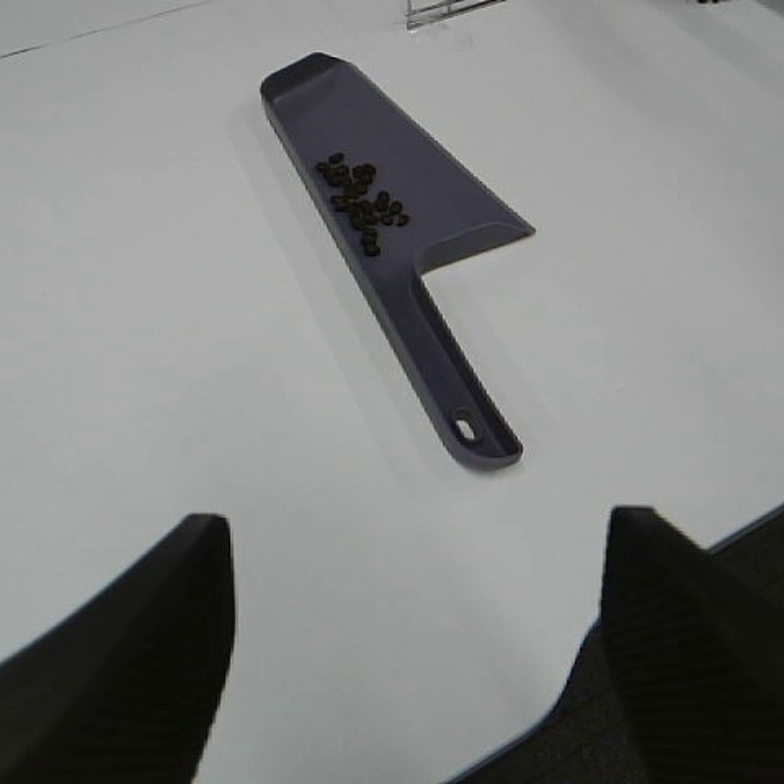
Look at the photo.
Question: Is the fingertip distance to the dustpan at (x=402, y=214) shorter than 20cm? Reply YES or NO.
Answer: NO

